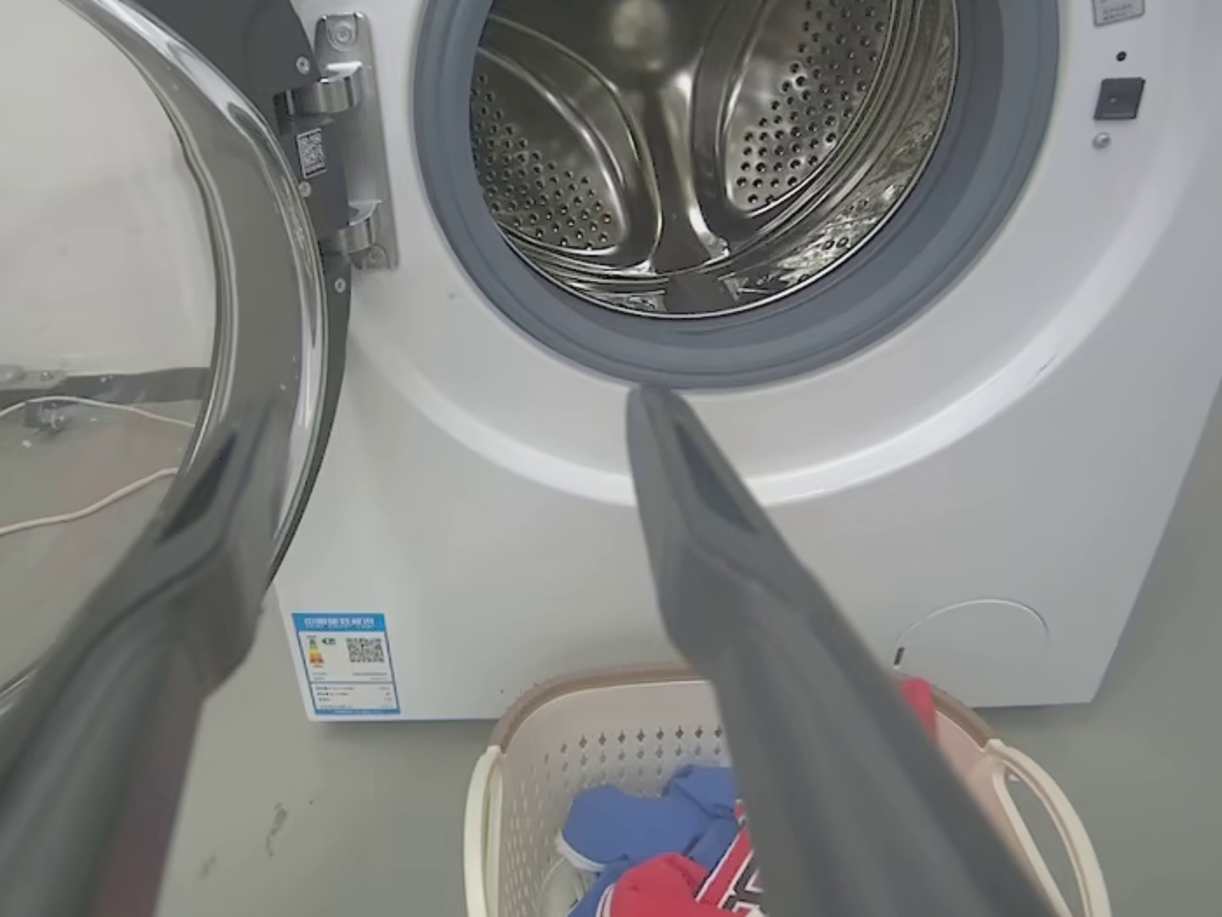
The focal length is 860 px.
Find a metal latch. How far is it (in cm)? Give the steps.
Pixel: (336, 138)
Edges: (318, 20), (349, 261)
Apparent size = √((349 − 318)² + (261 − 20)²) = 243 px
Real size ≈ 12.7 cm
Depth = focal length × real size / apparent size = 860 × 12.7 / 243 = 44.9 cm
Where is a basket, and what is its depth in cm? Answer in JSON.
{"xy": [608, 727], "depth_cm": 55.8}
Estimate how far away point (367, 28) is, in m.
0.449
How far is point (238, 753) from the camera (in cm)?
69.5
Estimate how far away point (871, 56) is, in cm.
76.8
